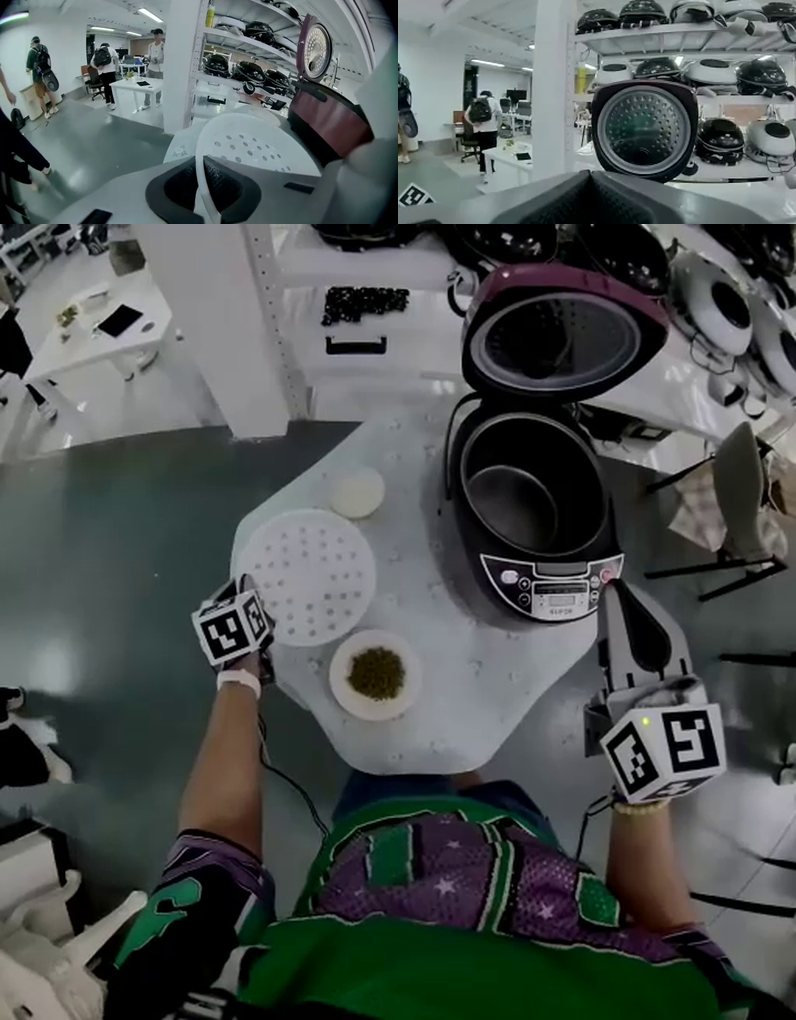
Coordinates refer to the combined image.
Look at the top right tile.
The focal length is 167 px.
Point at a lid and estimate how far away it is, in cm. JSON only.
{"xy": [644, 129], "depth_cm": 41.5}
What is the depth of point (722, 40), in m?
1.056
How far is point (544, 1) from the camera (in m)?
1.185
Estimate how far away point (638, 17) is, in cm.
96.3
